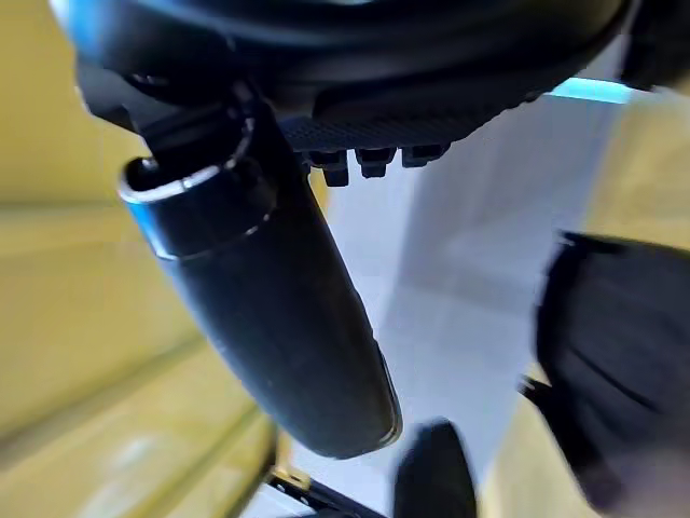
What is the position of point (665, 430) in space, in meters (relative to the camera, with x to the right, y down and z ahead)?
(0.181, 0.090, 0.179)

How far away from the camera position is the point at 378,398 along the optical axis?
0.081 meters

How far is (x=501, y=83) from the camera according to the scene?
5.4cm

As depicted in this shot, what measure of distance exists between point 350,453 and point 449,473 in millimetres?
45

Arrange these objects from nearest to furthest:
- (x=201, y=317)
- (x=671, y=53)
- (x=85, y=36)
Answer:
(x=85, y=36), (x=201, y=317), (x=671, y=53)

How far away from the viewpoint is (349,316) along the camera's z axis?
0.224ft

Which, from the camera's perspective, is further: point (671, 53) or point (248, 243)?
point (671, 53)

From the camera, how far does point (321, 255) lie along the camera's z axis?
0.062m

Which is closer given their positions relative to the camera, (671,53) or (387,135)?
(387,135)

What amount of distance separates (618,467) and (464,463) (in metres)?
0.174

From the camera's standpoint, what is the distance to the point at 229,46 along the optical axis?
0.146ft

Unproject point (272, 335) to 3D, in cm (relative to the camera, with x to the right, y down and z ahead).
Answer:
(-1.4, 1.3, 6.4)

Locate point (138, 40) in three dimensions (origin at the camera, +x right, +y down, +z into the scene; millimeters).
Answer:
(-26, -29, 41)

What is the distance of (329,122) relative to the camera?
0.208 ft

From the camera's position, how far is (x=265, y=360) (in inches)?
2.65

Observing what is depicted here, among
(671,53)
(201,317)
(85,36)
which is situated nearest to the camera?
(85,36)

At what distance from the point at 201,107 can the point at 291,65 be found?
0.049 feet

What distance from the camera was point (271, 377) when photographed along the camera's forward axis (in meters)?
0.070

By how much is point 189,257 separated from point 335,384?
0.041 m

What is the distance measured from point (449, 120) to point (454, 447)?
0.106 metres

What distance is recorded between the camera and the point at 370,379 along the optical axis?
0.077 meters

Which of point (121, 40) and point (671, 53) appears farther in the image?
point (671, 53)
